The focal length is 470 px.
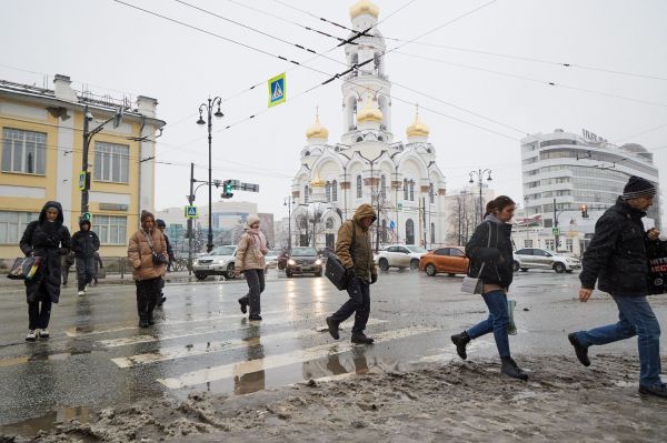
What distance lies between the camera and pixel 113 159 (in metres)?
29.6

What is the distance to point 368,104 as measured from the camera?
6512cm

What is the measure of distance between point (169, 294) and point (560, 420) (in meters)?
11.9

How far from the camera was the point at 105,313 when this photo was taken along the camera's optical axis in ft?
30.3

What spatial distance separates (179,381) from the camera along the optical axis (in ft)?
15.0

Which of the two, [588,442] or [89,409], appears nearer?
[588,442]

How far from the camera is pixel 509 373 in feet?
15.3

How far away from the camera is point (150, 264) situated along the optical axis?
7770 mm

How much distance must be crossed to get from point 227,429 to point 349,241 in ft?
11.0

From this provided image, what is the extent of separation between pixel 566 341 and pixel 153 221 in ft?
22.1

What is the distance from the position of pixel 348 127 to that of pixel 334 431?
68702mm

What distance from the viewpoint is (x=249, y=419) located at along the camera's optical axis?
3.47 metres

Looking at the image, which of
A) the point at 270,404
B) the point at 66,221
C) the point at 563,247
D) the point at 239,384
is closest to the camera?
the point at 270,404

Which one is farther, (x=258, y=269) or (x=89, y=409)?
(x=258, y=269)

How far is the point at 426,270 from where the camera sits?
24812mm

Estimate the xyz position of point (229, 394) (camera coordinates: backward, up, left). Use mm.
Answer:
(-4148, -1543, 925)

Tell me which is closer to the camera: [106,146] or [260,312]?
[260,312]

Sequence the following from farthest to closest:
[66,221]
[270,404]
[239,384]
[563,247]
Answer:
1. [563,247]
2. [66,221]
3. [239,384]
4. [270,404]

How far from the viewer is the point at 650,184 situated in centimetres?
438

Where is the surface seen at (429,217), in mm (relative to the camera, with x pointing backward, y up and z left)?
(-69750, 665, -14381)

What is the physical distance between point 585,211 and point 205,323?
4391 centimetres

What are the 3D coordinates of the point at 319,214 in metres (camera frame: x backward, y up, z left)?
(-62.84, 0.90, 1.87)

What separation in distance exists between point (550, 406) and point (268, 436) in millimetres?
2281
